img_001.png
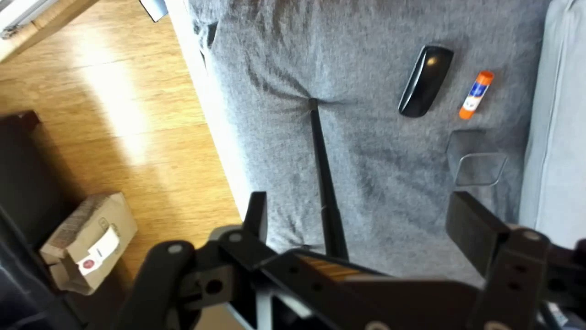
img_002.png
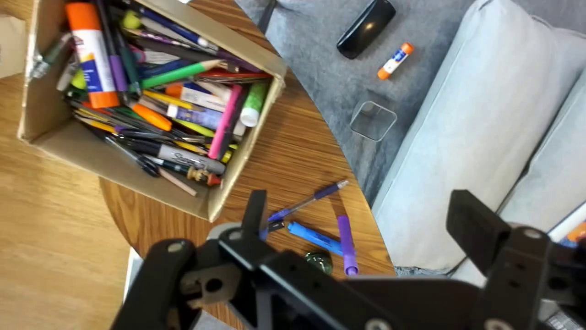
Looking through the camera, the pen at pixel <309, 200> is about fifty-two centimetres away.
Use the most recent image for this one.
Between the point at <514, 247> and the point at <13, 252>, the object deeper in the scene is the point at <13, 252>.
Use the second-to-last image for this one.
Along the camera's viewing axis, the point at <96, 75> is one hundred twenty-five centimetres out.
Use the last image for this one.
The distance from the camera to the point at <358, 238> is fifty-five centimetres.
